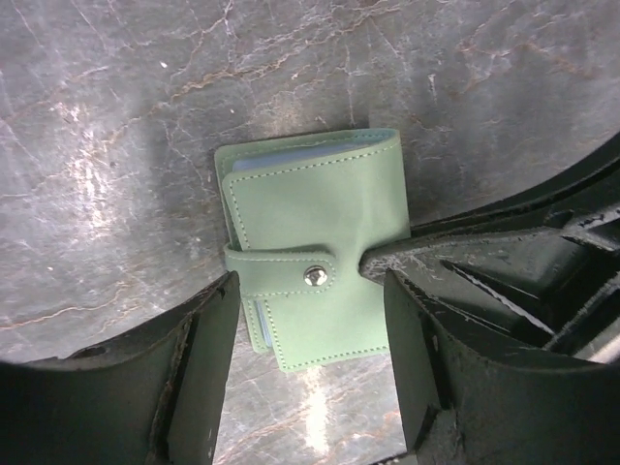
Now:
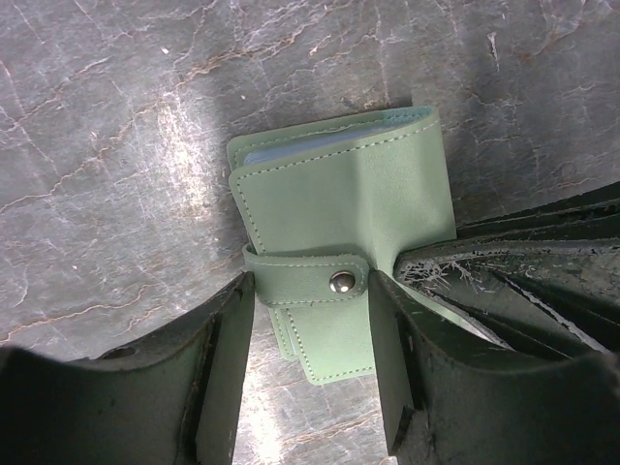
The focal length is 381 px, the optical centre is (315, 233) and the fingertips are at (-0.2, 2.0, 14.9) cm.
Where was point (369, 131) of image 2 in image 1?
[344, 146]
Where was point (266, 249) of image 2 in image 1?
[251, 246]
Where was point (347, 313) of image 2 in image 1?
[318, 304]
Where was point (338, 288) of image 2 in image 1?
[312, 281]
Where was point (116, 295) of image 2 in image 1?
[92, 297]
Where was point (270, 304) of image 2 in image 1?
[251, 297]
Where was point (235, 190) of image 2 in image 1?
[227, 192]
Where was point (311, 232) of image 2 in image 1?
[291, 232]
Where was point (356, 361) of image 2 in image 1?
[323, 350]
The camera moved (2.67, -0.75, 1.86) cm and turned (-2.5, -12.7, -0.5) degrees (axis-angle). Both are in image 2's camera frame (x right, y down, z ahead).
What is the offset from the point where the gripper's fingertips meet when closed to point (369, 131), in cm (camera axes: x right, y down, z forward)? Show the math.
Same point in image 1: (344, 146)
Lens distortion: small
Without the rotation = (344, 146) rotated by (2.5, 12.7, 0.5) degrees = (434, 125)
Disparity in x = 434 − 369 = 65 px
Pixels from centre = 434 − 315 = 119 px
Depth = (focal length × move right − pixels from centre × move ahead) ÷ disparity = (381 × 2.67 − 119 × 1.86) ÷ 65 = (1017.27 − 221.34) ÷ 65 = 795.93 ÷ 65 = 12.2 cm
Right of the camera = (x − centre x) × depth ÷ focal length = (369 − 315) × 12.2 ÷ 381 = 1.7 cm
Down from the camera = (y − centre y) × depth ÷ focal length = (131 − 233) × 12.2 ÷ 381 = -3.3 cm
Offset = (right, down, depth) − fingertips = (1.7, -3.3, 12.2) − (-0.2, 2.0, 14.9) = (1.9, -5.3, -2.7) cm
Is that point where the fingertips would close? no
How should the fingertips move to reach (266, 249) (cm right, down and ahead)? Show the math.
Same point in image 1: (251, 246)
Lens distortion: small
Without the rotation = (251, 246) rotated by (2.5, 12.7, 0.5) degrees = (336, 229)
Disparity in x = 336 − 266 = 70 px
Pixels from centre = 336 − 315 = 21 px
Depth = (focal length × move right − pixels from centre × move ahead) ÷ disparity = (381 × 2.67 − 21 × 1.86) ÷ 70 = (1017.27 − 39.06) ÷ 70 = 978.21 ÷ 70 = 14.0 cm
Right of the camera = (x − centre x) × depth ÷ focal length = (266 − 315) × 14.0 ÷ 381 = -1.8 cm
Down from the camera = (y − centre y) × depth ÷ focal length = (249 − 233) × 14.0 ÷ 381 = 0.6 cm
Offset = (right, down, depth) − fingertips = (-1.8, 0.6, 14.0) − (-0.2, 2.0, 14.9) = (-1.6, -1.4, -0.9) cm
Is that point where the fingertips would close? maybe
